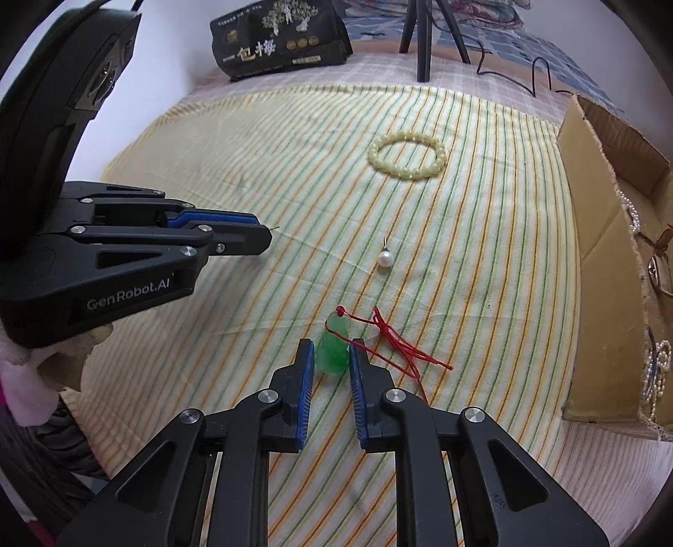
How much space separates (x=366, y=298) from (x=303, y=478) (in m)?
0.103

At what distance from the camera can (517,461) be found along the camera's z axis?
0.140ft

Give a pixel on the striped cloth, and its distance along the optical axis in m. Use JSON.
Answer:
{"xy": [252, 168], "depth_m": 0.206}

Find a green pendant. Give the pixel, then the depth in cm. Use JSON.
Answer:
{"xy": [332, 349], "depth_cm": 12.3}

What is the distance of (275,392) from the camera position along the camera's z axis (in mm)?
81

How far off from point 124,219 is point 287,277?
0.101m

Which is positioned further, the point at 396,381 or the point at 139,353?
the point at 139,353

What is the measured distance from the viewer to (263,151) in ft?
0.702

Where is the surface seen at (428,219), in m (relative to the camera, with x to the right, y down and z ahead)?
(0.059, -0.037, 0.148)

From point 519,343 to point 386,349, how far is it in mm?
74

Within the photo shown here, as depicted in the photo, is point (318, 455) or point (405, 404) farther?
point (318, 455)

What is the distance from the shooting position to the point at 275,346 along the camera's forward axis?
13.6 centimetres

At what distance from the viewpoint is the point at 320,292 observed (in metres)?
0.144

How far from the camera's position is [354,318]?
5.25 inches

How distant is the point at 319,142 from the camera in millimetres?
202

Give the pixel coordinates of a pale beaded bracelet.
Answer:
(406, 156)

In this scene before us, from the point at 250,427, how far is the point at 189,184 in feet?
0.790

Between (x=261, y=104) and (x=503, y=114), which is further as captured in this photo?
(x=261, y=104)

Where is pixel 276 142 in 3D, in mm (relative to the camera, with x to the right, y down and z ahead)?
(-52, -129, 216)

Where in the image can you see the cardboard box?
(597, 236)

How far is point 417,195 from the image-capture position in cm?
15.7
